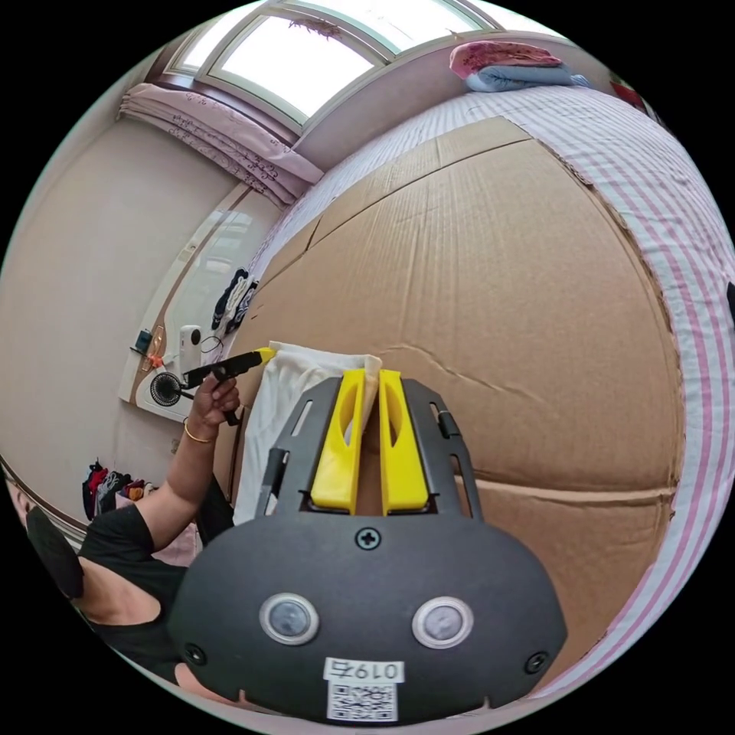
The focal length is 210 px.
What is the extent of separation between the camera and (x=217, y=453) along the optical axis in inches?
40.92

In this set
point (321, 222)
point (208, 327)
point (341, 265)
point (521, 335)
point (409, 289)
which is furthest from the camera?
point (208, 327)

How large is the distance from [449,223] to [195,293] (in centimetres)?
319.1

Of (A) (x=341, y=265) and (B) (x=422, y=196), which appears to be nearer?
(B) (x=422, y=196)

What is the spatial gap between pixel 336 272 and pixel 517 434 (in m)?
0.73

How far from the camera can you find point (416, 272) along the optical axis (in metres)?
0.44

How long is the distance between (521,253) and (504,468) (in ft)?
1.11

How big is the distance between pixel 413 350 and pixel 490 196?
1.414 feet

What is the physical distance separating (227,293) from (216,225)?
1856 millimetres

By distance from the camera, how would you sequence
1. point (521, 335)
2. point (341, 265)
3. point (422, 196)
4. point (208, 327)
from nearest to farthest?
point (521, 335), point (422, 196), point (341, 265), point (208, 327)

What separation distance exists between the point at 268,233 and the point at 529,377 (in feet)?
12.93

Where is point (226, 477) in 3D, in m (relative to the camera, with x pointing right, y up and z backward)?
(-0.704, -0.516, -0.854)

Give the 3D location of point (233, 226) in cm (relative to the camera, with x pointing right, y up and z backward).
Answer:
(-212.4, 229.4, -251.1)

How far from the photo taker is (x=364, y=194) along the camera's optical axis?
897mm

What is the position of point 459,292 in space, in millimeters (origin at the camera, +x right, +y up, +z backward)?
(162, 142, -348)

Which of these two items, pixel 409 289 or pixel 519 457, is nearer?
pixel 519 457

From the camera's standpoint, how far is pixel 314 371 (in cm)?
48.1

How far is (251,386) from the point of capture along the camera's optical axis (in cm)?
91.4

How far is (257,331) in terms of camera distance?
1190mm

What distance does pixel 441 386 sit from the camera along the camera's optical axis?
31.8 cm

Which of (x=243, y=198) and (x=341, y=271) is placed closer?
(x=341, y=271)

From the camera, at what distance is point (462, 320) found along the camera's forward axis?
0.33 m

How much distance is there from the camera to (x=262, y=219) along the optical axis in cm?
279.7
